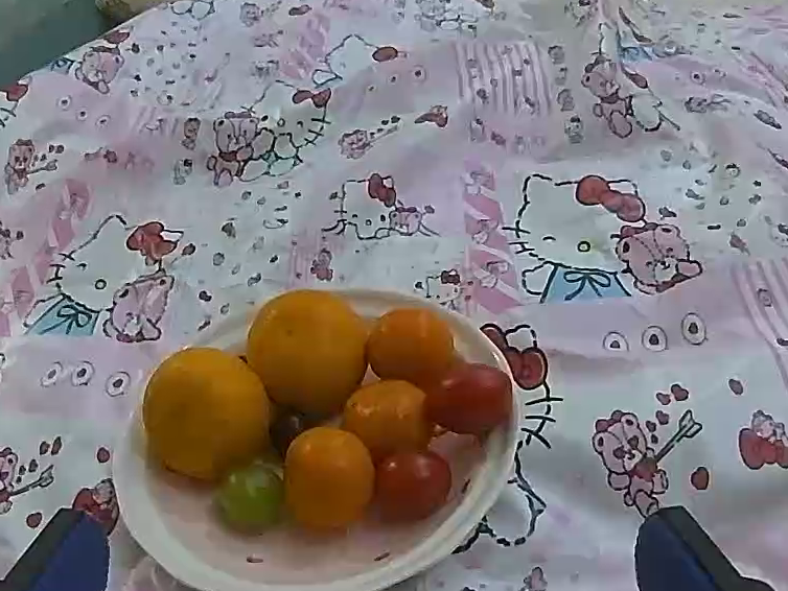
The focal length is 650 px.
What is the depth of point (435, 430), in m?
0.296
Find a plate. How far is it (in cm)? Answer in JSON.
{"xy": [283, 568], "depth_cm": 26.5}
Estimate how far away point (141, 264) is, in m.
0.427
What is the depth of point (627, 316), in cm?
33.7
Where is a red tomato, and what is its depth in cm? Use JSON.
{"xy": [469, 398], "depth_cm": 28.0}
